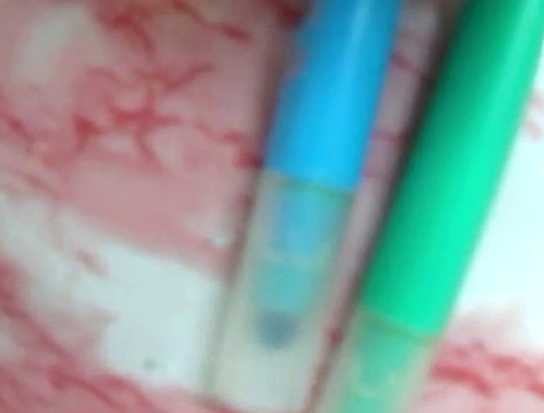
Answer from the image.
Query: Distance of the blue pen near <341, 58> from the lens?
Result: About 79 millimetres.
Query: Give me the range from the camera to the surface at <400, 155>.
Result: About 95 millimetres.
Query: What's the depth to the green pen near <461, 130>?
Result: About 83 millimetres.
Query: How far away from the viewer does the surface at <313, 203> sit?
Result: About 84 millimetres.
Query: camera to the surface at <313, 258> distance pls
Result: About 85 millimetres.
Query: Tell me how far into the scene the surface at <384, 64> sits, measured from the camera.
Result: About 81 millimetres.
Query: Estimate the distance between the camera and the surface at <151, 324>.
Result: About 96 millimetres.
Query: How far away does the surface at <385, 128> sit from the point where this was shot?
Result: About 95 millimetres.
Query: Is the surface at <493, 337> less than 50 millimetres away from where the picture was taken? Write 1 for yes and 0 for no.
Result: 0
